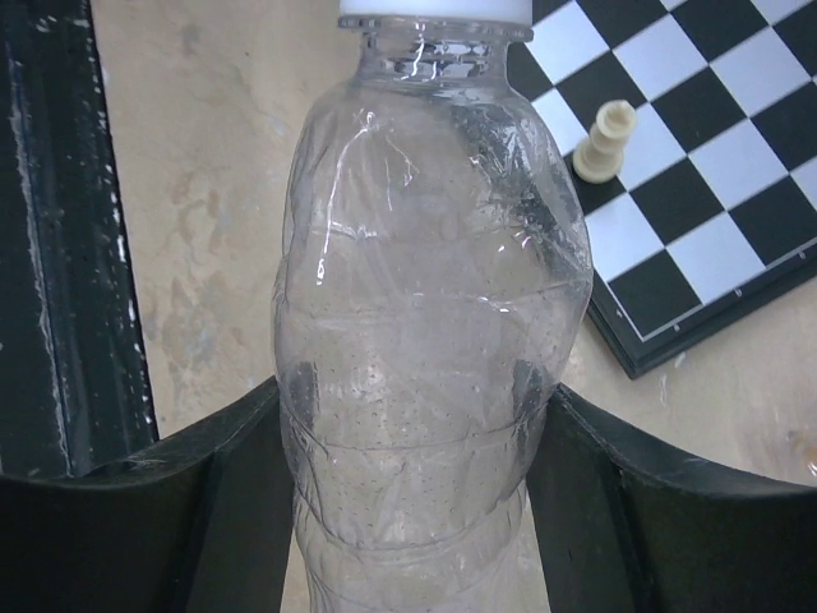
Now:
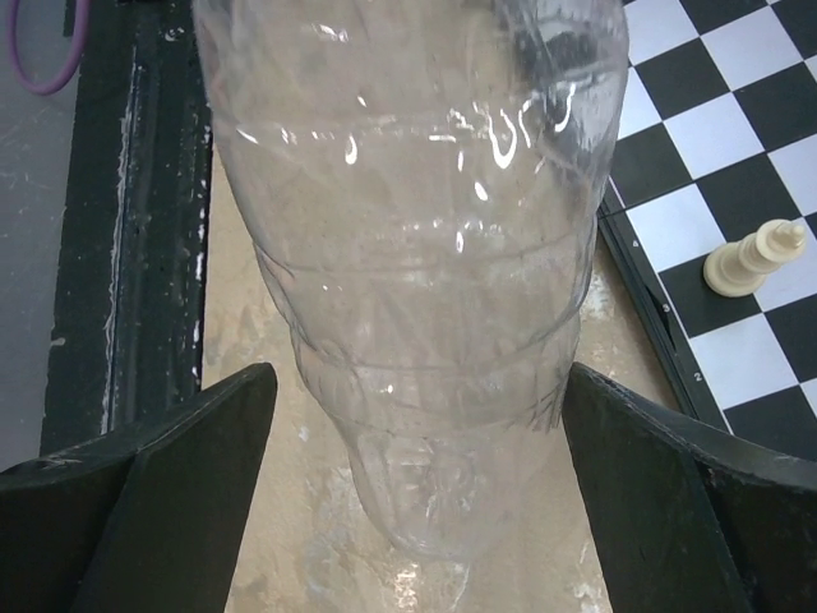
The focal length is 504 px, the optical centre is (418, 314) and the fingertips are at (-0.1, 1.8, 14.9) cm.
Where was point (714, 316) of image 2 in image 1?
[588, 203]
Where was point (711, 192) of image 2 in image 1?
[570, 93]
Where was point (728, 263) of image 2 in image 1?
[588, 152]
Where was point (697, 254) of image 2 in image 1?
[567, 151]
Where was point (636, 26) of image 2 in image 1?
out of view
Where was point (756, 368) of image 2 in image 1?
[628, 241]
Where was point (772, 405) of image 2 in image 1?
[647, 271]
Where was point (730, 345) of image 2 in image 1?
[605, 226]
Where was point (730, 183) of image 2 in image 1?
[585, 82]
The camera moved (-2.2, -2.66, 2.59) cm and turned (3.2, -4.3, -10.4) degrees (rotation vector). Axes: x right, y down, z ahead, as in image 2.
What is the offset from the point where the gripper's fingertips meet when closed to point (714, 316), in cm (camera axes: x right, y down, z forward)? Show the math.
In image 1: (588, 203)
Lens distortion: small
With the camera's turn undone = (588, 203) rotated by (-3.2, 4.3, 10.4) degrees = (645, 266)
Disparity in x = 645 - 714 = -69 px
Pixels from centre = 645 - 418 = 227 px
Depth = (focal length · move right - pixels from centre · move ahead) / disparity = (504 · (-2.2) - 227 · 2.59) / (-69) = (-1108.8 - 587.93) / (-69) = -1696.73 / (-69) = 24.6 cm
Right of the camera ≈ 14.6 cm
Down from the camera ≈ 0.1 cm
Offset = (right, down, depth) - fingertips = (14.6, 0.1, 24.6) - (-0.1, 1.8, 14.9) = (14.7, -1.7, 9.7) cm
Between the fingers? no
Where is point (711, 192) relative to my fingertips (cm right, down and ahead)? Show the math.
In image 1: (570, 93)
Lens distortion: small
With the camera's turn undone = (570, 93) rotated by (-3.2, 4.3, 10.4) degrees = (644, 154)
Disparity in x = 644 - 711 = -67 px
Pixels from centre = 644 - 418 = 226 px
Depth = (focal length · move right - pixels from centre · move ahead) / disparity = (504 · (-2.2) - 226 · 2.59) / (-67) = (-1108.8 - 585.34) / (-67) = -1694.14 / (-67) = 25.3 cm
Right of the camera ≈ 14.9 cm
Down from the camera ≈ -6.2 cm
Offset = (right, down, depth) - fingertips = (14.9, -6.2, 25.3) - (-0.1, 1.8, 14.9) = (15.0, -8.0, 10.4) cm
Between the fingers? no
